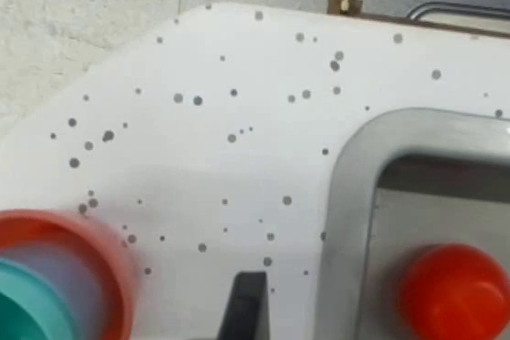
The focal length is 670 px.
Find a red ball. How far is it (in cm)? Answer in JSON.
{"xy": [458, 288], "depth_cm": 27.5}
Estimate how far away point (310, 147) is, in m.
0.227
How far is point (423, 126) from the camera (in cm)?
23.0
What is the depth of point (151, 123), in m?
0.223
